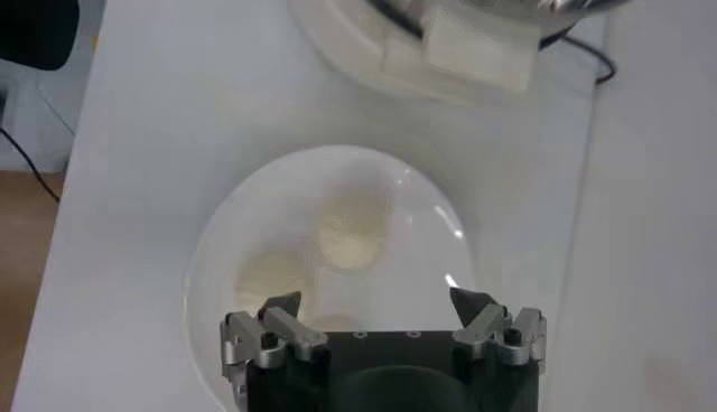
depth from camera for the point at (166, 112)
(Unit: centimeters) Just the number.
35.7
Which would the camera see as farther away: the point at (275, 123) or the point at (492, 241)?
point at (492, 241)
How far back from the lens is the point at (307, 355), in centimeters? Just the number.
14.6
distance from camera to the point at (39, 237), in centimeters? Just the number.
80.4
